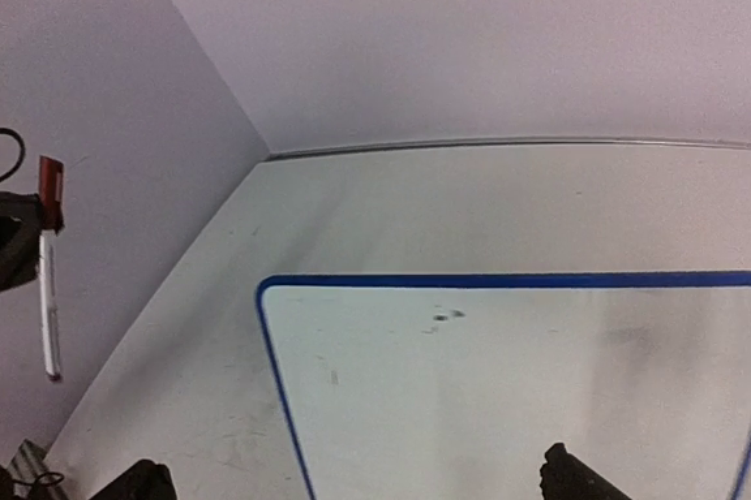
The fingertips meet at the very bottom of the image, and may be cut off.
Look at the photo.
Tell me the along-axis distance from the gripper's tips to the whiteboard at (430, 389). 12.3 cm
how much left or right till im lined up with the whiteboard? right 4.1 cm
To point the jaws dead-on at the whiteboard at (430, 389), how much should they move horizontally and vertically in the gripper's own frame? right 4.1 cm; down 8.1 cm
